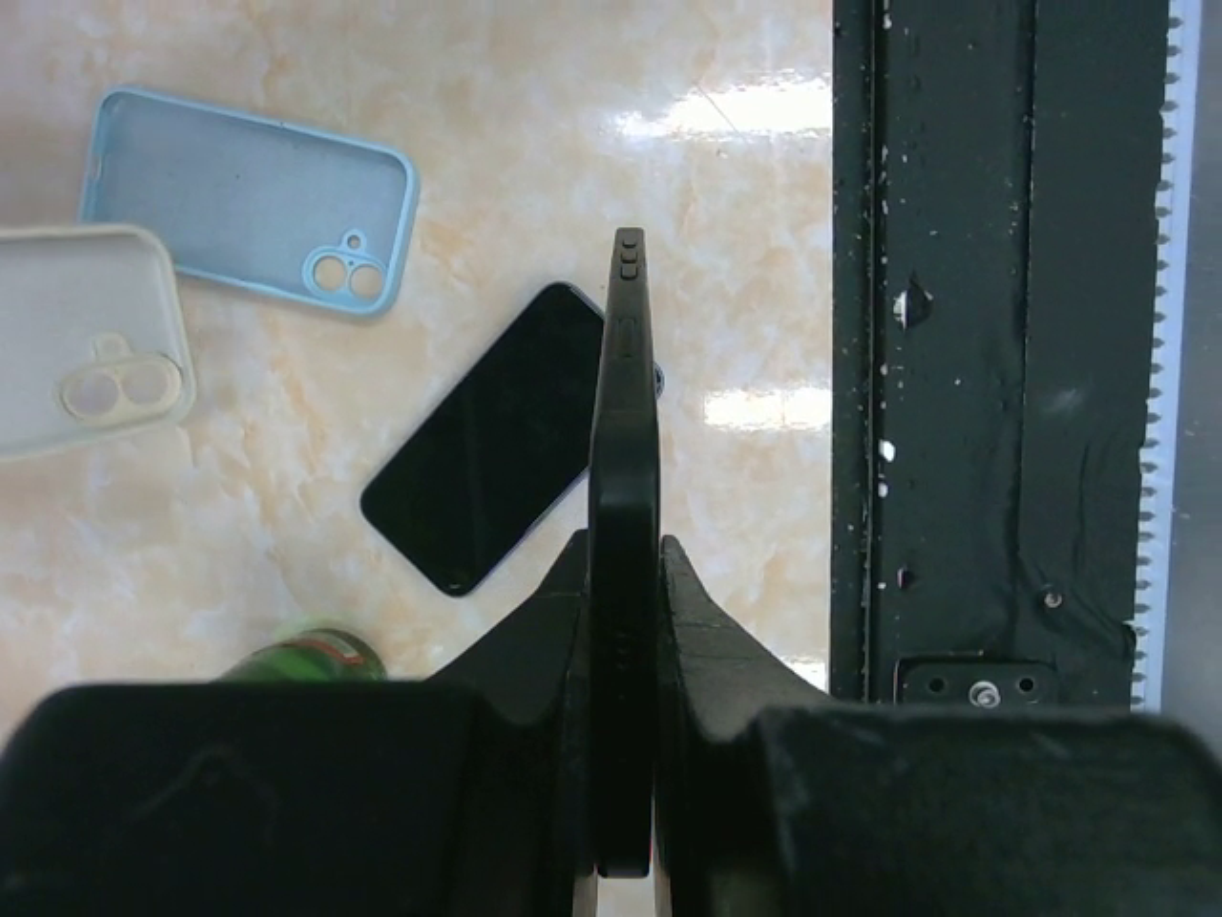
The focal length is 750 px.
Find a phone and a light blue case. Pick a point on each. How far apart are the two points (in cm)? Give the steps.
Phone: pixel (499, 453), depth: about 34.3 cm
Light blue case: pixel (277, 209), depth: about 34.2 cm
Offset in the image plane: about 15.2 cm
Depth offset = 34.3 - 34.2 = 0.1 cm
Total distance = sqrt(offset in the image plane^2 + depth offset^2) = sqrt(15.2^2 + 0.1^2) = 15.2 cm
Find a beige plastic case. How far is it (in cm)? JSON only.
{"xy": [96, 358], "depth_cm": 27.7}
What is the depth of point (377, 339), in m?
0.348
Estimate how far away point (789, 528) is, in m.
0.346
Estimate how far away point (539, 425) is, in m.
0.339
